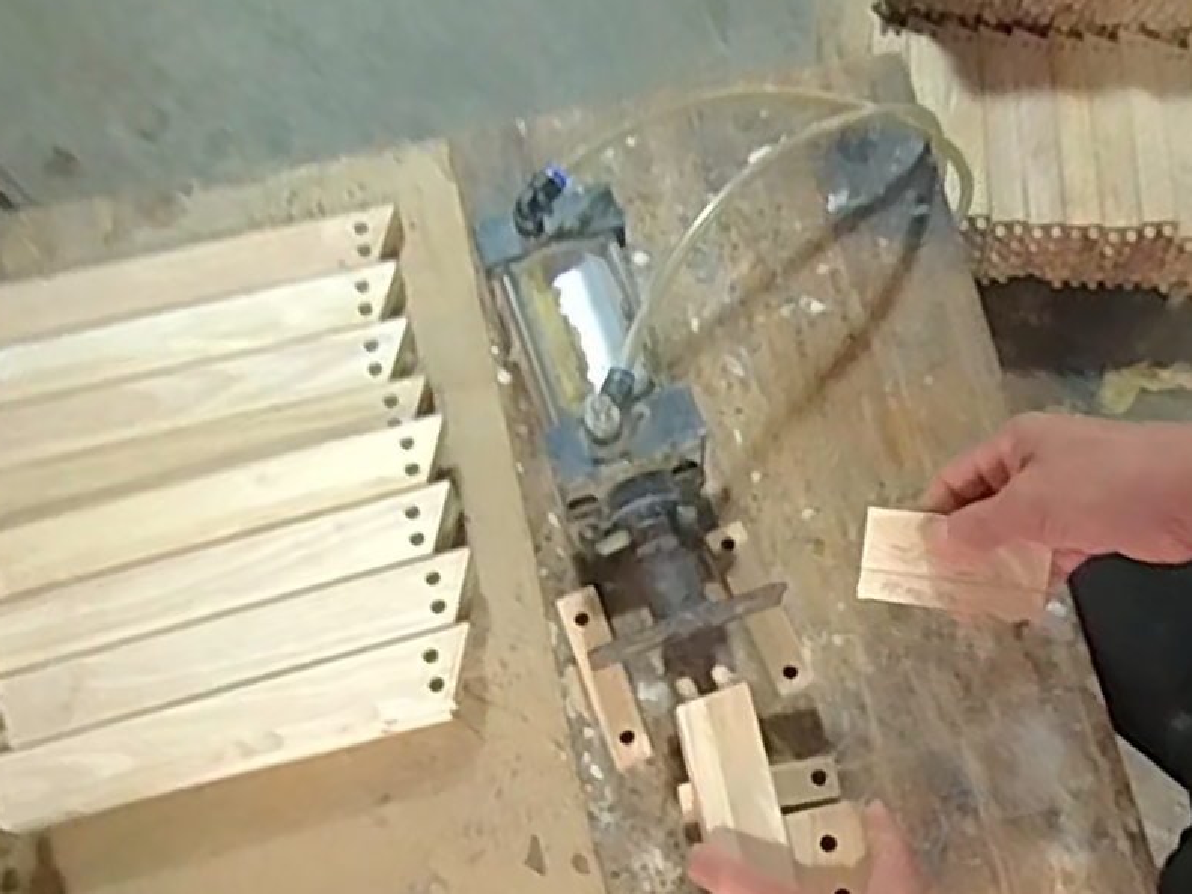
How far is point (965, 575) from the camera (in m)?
0.543
